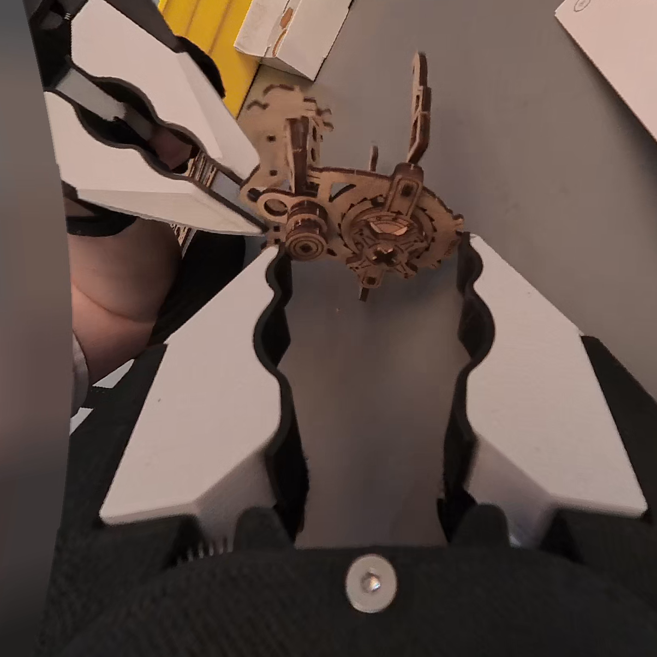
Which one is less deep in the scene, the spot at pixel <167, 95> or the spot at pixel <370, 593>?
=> spot at pixel <370, 593>
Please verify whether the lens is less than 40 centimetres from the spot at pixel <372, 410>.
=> yep
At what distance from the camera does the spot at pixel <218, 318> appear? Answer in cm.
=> 10.1
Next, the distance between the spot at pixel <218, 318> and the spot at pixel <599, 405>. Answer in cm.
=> 7.8
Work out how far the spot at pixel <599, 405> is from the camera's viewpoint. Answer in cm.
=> 7.4
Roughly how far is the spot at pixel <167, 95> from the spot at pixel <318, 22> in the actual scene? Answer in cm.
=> 20.8
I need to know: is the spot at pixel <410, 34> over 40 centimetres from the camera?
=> nope
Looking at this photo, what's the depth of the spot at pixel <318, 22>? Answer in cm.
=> 29.7
